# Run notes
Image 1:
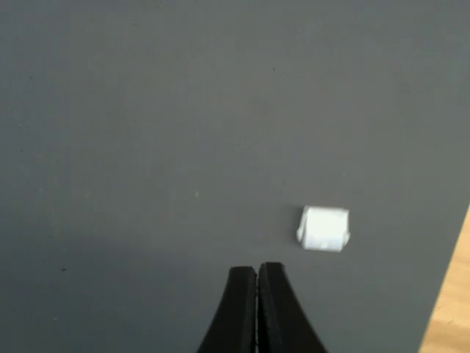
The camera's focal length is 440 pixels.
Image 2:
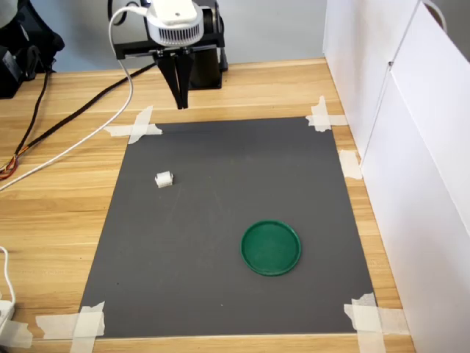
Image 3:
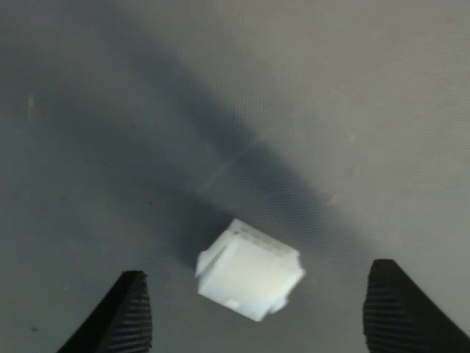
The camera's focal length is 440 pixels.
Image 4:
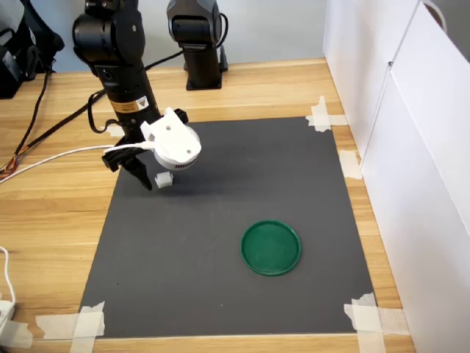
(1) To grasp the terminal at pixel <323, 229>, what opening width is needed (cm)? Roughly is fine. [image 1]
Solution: 3 cm.
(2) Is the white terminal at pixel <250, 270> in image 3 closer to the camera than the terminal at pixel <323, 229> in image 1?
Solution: Yes.
